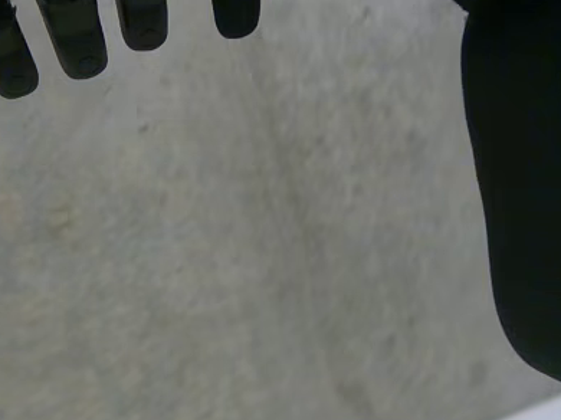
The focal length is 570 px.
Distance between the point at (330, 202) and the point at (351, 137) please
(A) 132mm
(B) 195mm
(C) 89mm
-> C
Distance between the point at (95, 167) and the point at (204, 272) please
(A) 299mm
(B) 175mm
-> B
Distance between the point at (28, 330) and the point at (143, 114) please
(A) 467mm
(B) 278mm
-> B
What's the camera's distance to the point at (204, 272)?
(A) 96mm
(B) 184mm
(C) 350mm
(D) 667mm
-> D
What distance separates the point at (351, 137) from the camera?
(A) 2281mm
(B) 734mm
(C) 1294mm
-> B
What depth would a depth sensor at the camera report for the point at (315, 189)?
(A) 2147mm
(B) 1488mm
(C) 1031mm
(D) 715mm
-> D
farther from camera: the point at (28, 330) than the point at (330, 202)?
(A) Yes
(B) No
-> B
